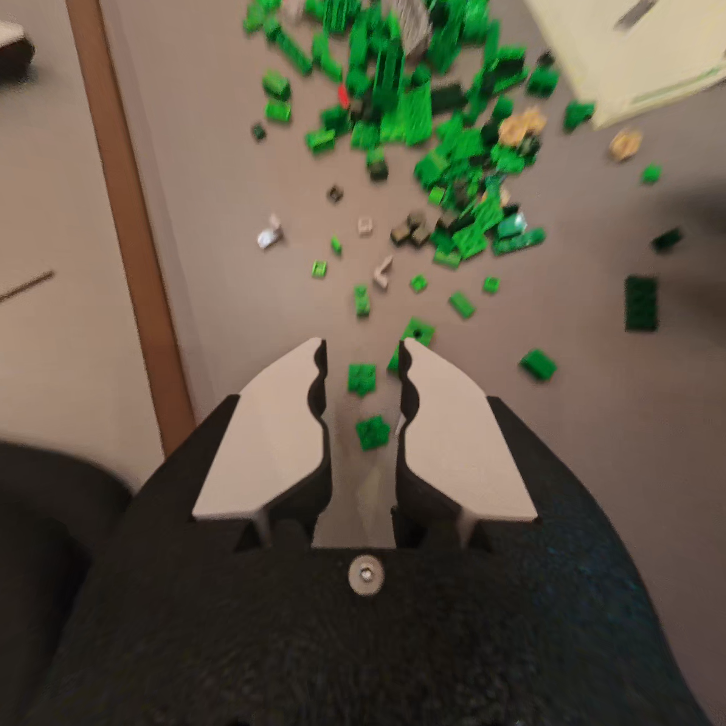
the point at [563, 22]/the point at [388, 502] farther from lens = the point at [563, 22]
the dark green plate located at [640, 303] camera distance = 18.3 centimetres
the point at [650, 191] observed depth = 19.4 centimetres
the point at [103, 91] depth estimate = 18.6 centimetres
measured depth of the point at [160, 176] = 19.8 centimetres
the point at [354, 453] range from camera = 17.9 centimetres
